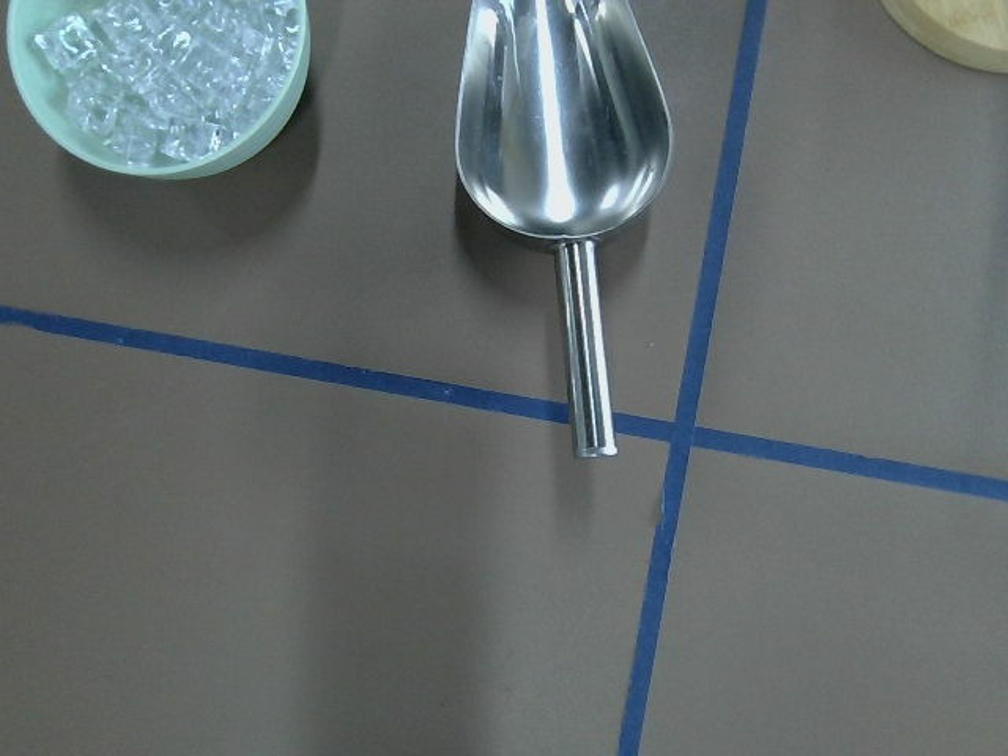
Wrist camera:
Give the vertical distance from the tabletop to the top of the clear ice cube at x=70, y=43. Roughly 0.045 metres
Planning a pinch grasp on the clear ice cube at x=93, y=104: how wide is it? Roughly 0.023 metres
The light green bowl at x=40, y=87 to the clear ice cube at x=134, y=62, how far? Roughly 0.042 metres
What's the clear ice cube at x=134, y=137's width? Roughly 0.021 metres
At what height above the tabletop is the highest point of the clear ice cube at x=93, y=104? Roughly 0.040 metres
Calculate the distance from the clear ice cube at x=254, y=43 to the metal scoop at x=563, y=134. Roughly 0.151 metres
